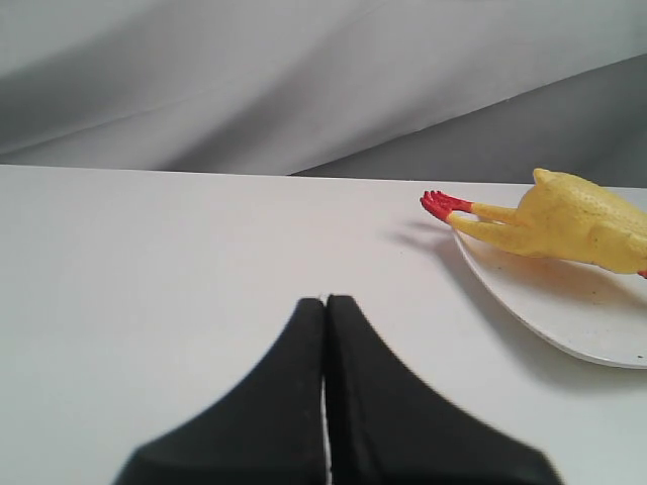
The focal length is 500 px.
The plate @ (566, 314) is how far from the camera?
44.5 cm
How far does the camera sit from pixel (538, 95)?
88.0 cm
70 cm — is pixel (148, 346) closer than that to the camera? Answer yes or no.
Yes
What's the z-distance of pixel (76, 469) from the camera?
29.7 cm
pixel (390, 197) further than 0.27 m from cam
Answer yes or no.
Yes
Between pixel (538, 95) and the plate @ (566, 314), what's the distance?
55.4 cm
